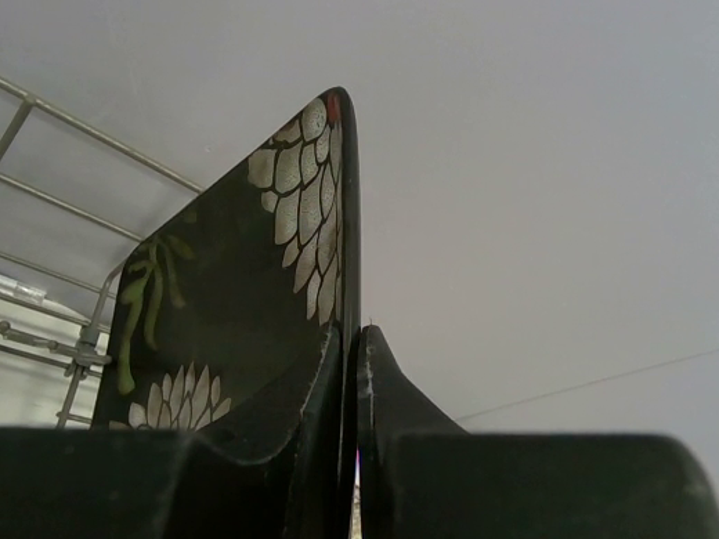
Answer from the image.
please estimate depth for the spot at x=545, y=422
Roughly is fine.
Approximately 20 inches.
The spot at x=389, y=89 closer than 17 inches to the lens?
Yes.
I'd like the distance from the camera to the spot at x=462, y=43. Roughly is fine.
Approximately 8 inches.
